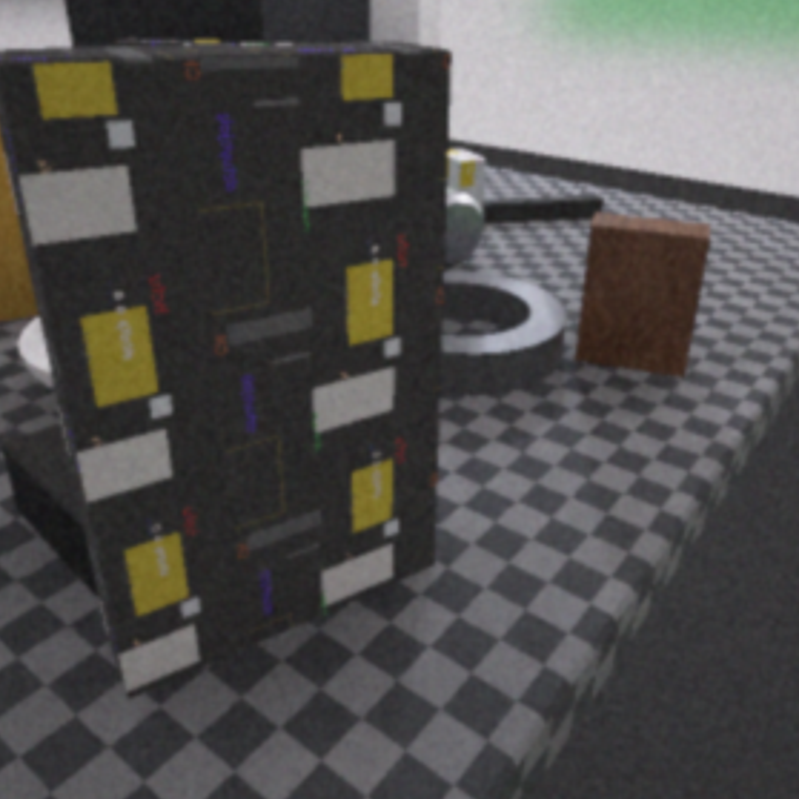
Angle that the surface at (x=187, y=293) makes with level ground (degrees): 90
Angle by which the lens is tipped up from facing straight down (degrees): 60
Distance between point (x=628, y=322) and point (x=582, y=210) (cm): 29
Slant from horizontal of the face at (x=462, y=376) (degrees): 90
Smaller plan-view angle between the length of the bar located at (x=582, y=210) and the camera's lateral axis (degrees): 13
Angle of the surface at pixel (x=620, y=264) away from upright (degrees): 0
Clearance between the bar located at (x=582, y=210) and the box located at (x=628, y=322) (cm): 23
